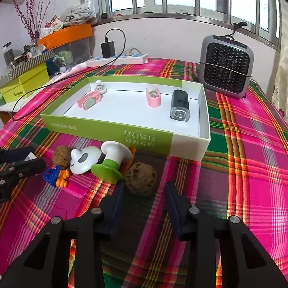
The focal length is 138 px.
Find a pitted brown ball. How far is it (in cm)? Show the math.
Location: (141, 179)
Edge pixels: (140, 161), (141, 196)
Size in the image = √((141 - 140)² + (196 - 161)²) = 35 px
True size ≈ 3.0 cm
Depth = focal length × true size / size in the image = 138 × 3.0 / 35 = 11.8 cm
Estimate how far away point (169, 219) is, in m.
0.110
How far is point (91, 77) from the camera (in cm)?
25.3
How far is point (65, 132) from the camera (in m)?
0.182
